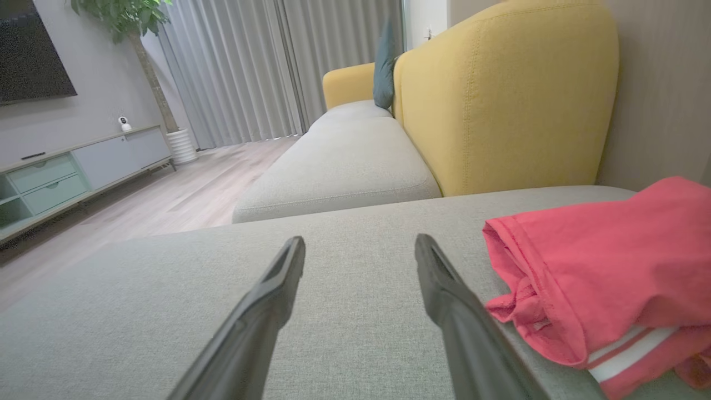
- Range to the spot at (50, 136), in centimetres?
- ~203.5 cm
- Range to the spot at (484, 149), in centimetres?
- ~55.4 cm
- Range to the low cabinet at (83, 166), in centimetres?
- ~196.5 cm
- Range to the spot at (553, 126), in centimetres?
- ~51.7 cm
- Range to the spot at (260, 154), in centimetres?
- ~299.7 cm
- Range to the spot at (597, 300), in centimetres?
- ~18.4 cm
